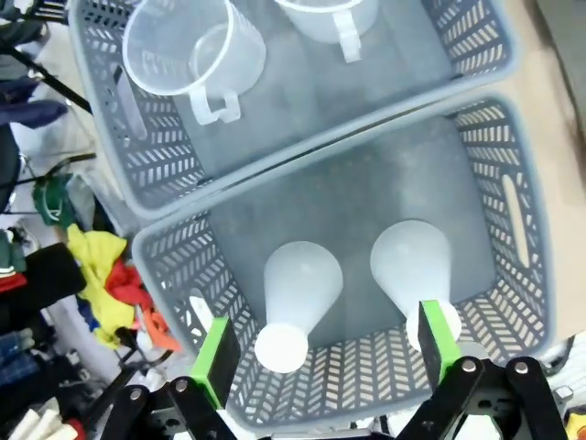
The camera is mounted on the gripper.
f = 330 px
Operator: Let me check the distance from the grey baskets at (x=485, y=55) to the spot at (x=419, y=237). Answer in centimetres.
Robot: 17.4 cm or so.
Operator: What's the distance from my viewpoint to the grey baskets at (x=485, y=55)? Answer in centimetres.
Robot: That's 19.7 cm.
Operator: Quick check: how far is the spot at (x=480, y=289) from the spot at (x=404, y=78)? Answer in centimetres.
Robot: That's roughly 24.3 cm.
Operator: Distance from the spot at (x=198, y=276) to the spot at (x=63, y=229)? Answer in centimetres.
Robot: About 138.2 cm.
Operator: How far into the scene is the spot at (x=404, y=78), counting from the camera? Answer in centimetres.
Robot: The spot at (x=404, y=78) sits about 28.7 cm away.
